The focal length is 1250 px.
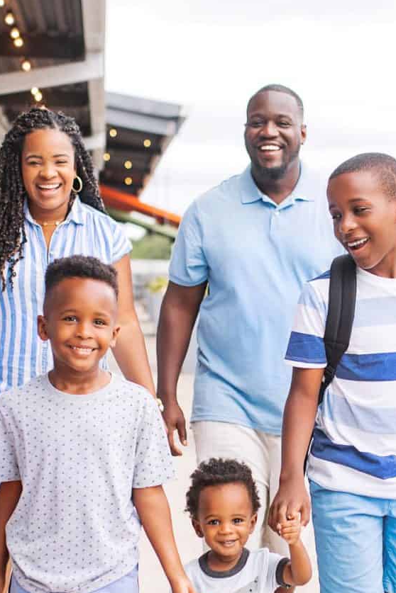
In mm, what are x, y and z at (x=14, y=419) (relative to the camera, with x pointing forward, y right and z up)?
(2703, -397, -268)

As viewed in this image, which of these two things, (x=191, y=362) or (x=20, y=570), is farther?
(x=191, y=362)

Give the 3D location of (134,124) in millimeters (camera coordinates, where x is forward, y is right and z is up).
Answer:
(15195, -764, 2073)

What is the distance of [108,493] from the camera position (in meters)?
2.68

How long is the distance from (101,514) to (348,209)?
88cm

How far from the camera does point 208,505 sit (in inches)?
107

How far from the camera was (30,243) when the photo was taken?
3253 mm

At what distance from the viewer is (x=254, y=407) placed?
11.2ft

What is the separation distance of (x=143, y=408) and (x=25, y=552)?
402mm

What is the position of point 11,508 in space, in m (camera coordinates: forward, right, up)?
(2.76, -0.41, -0.47)

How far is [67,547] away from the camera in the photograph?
8.75 ft

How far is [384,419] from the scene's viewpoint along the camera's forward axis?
2921mm

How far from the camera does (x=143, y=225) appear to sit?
28.5 m

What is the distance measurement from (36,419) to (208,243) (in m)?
0.97

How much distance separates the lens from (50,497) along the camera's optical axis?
2666mm

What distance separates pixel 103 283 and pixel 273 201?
3.10 feet

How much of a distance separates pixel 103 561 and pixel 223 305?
0.99m

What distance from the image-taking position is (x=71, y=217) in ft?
10.8

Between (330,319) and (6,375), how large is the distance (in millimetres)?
878
